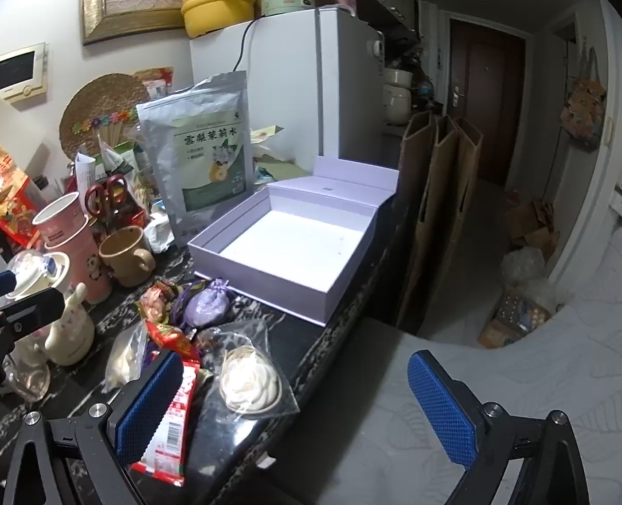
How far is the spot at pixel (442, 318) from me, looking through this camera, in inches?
48.0in.
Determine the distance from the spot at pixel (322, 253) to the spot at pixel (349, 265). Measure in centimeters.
9.4cm.
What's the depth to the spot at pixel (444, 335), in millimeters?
1139mm.
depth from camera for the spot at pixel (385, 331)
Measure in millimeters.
638mm.
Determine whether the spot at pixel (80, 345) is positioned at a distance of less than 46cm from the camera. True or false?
True.
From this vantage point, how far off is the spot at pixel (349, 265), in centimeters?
35.4cm.
